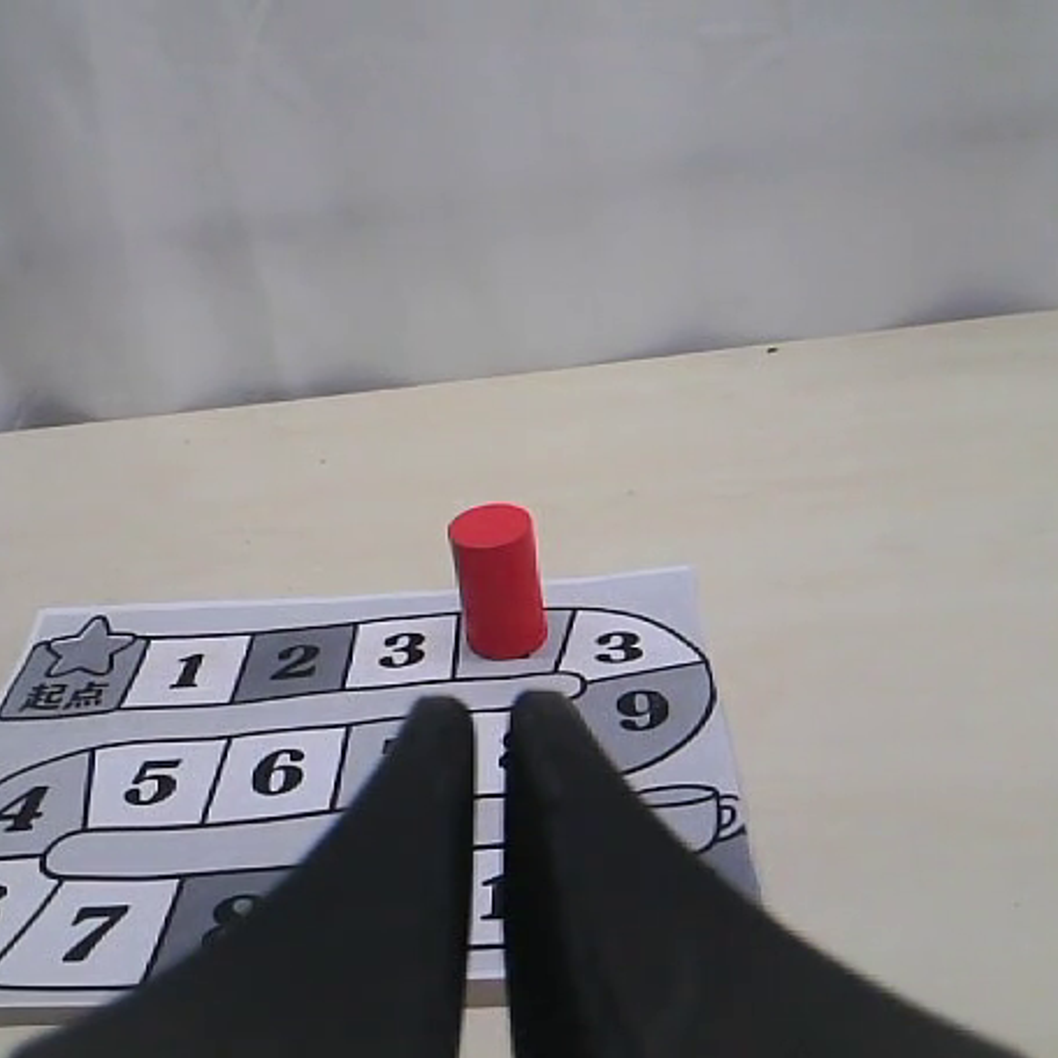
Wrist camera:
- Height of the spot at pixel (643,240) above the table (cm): 7.3
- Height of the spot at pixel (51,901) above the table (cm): 0.0
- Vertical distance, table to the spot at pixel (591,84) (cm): 16.3
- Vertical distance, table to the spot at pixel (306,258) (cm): 8.7
